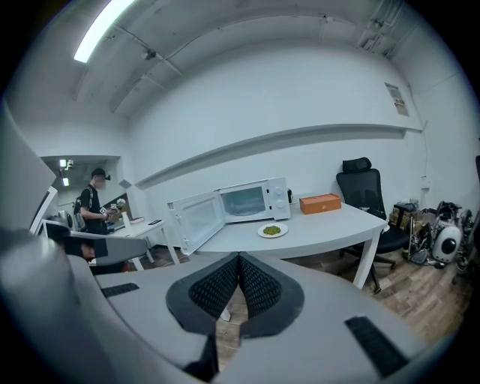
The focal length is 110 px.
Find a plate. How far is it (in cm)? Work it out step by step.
Pixel: (283, 228)
Edges: (257, 230), (287, 230)
Span in pixels = 287 - 257 = 30 px
Physical span ≈ 15.0 cm
Distance = focal length * physical span / span in pixels = 110 * 15.0 / 30 = 55.0 cm
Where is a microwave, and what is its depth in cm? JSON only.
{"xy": [199, 216], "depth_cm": 55.8}
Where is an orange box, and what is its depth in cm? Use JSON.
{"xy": [316, 204], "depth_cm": 61.4}
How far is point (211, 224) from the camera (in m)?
0.638
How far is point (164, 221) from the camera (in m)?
1.309
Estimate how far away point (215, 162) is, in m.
1.473
